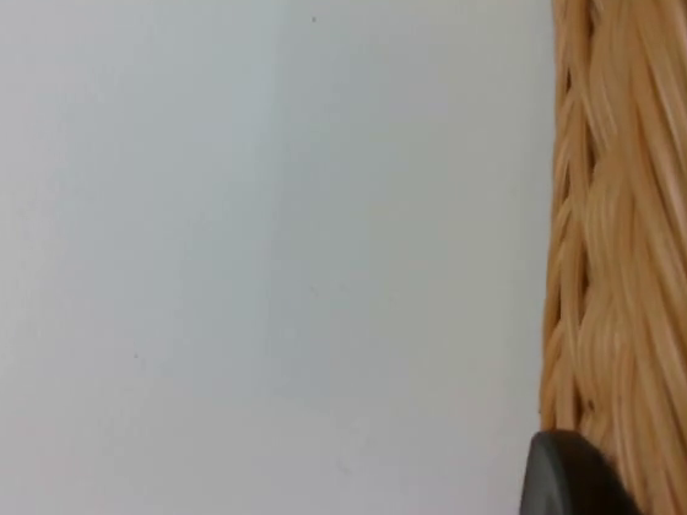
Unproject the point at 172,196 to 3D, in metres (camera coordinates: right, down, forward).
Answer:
(-0.037, -0.013, 0.164)

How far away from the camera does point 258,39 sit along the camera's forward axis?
17.3 cm

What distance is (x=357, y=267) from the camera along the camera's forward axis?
173mm

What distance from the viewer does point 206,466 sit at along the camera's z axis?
0.523 feet

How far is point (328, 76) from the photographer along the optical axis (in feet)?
0.578

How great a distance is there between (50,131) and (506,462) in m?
0.125

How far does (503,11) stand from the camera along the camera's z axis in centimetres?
18.9

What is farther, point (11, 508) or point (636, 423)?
point (11, 508)

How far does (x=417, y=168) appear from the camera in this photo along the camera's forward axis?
179 millimetres

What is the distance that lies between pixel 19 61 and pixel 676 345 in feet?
0.450

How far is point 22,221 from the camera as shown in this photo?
156 mm

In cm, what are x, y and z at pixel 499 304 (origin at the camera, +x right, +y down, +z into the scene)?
(3.7, 1.1, 17.9)

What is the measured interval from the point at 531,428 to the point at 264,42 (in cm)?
10.9

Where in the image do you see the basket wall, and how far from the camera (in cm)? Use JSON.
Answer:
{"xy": [631, 249], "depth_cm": 11.3}

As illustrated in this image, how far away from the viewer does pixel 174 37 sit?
0.168 meters

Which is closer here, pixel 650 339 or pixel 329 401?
pixel 650 339

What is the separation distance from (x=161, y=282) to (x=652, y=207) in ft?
0.325
